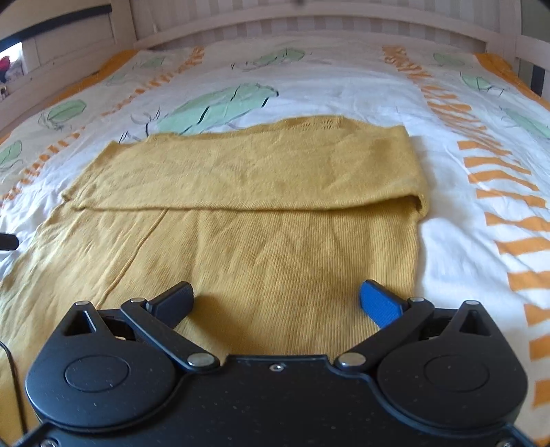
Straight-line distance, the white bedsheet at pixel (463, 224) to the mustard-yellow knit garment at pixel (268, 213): 5.6 inches.
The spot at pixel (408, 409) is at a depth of 1.4 inches.
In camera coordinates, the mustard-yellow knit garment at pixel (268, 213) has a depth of 6.9 inches.
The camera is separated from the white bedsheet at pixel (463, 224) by 5.9 inches.
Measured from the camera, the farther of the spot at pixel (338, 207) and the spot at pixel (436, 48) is the spot at pixel (436, 48).
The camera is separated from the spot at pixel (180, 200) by 7.9 inches.
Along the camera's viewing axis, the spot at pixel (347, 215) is 6.5 inches out.
